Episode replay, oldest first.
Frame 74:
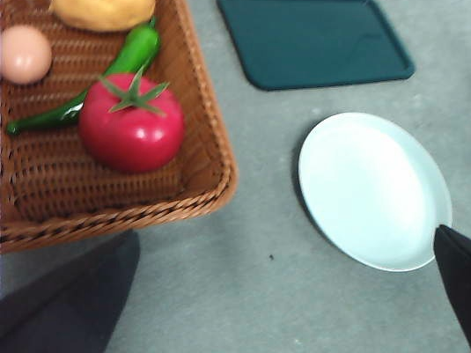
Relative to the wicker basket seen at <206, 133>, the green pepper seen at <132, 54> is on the left in the image.
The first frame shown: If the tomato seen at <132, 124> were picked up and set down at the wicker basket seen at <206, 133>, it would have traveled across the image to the right.
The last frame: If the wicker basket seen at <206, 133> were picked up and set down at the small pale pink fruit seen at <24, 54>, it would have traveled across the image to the left.
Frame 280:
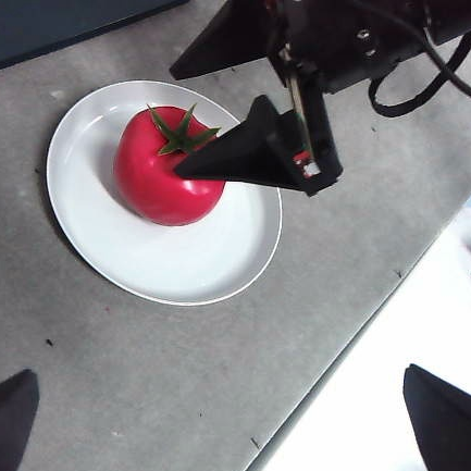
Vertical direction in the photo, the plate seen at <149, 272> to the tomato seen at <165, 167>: up.
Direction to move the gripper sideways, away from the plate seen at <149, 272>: right.
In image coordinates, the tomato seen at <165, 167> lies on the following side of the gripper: left.
